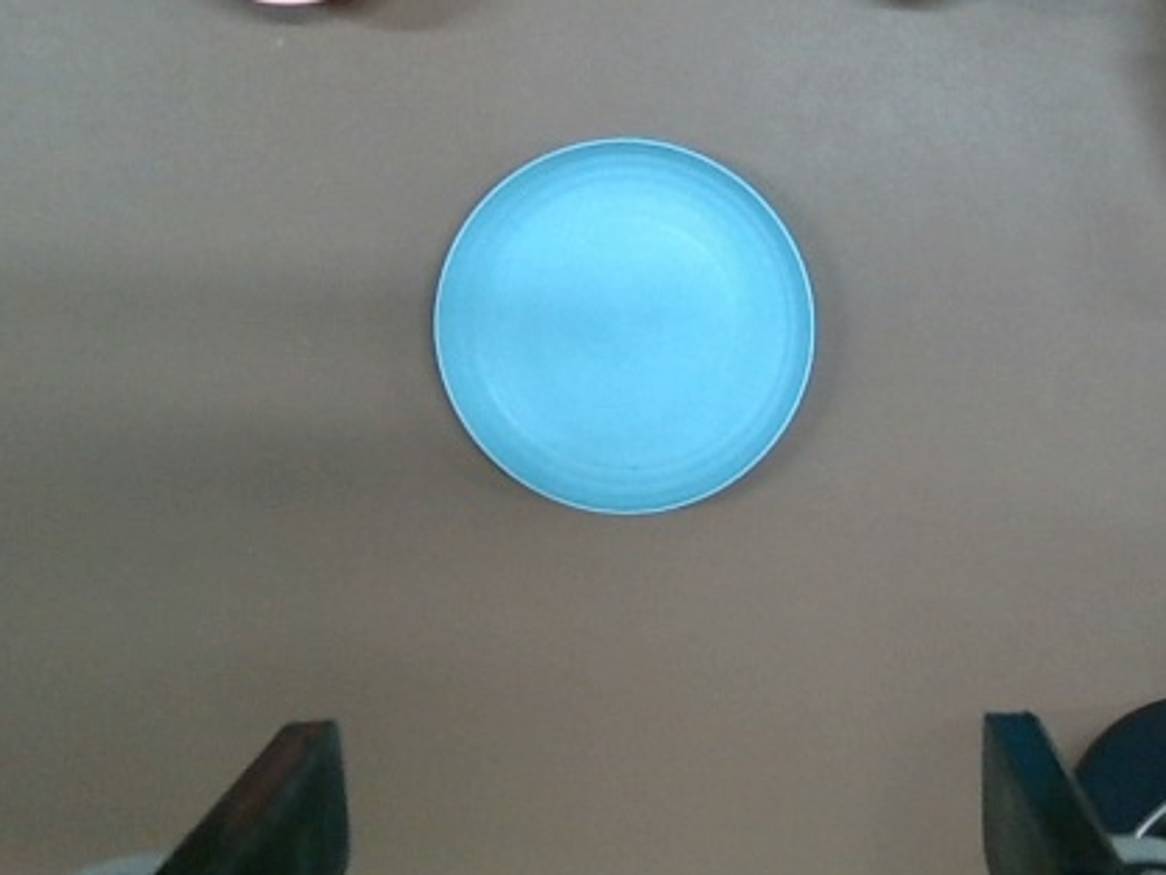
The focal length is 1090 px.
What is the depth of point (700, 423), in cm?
59.5
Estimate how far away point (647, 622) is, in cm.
61.8
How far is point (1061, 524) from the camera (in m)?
0.61
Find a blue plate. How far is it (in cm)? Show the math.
Position in the image: (624, 325)
Edges: (434, 327), (815, 327)
Apparent size = 815 − 434 = 381 px
Actual size ≈ 20.3 cm
Distance from the camera = focal length × actual size ÷ apparent size = 1090 × 20.3 ÷ 381 = 58.1 cm
